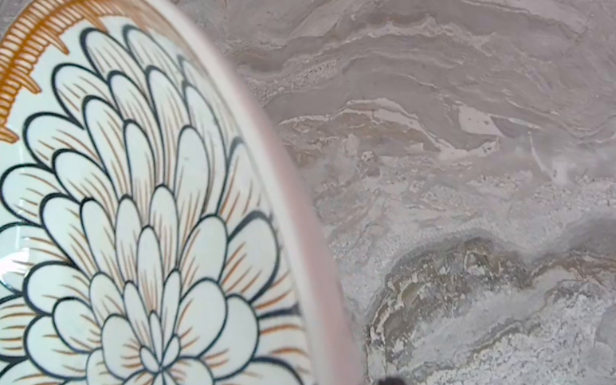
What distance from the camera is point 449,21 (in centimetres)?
43.5

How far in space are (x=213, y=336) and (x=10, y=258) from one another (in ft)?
0.32

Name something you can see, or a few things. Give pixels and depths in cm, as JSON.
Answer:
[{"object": "dark petal-patterned plate", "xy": [123, 300], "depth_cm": 18.8}]

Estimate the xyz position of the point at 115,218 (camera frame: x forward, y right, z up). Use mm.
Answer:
(188, -63, -6)

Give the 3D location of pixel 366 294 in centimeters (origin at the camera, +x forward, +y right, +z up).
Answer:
(39.6, 4.4, -6.5)

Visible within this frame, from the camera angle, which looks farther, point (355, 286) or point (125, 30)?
point (355, 286)

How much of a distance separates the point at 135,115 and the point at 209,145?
0.04 meters

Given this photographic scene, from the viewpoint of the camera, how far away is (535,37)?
0.42 m

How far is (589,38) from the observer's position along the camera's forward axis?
1.332ft

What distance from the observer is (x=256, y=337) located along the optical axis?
5.75 inches

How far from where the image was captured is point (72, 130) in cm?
18.8

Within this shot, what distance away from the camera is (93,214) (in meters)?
0.19

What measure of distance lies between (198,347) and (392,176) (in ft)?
0.89

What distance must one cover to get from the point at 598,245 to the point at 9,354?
0.35 metres

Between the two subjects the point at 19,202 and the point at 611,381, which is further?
the point at 611,381

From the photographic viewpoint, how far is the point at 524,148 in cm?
39.6

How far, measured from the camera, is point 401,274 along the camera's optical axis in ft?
1.29

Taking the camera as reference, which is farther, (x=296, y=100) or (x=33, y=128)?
(x=296, y=100)
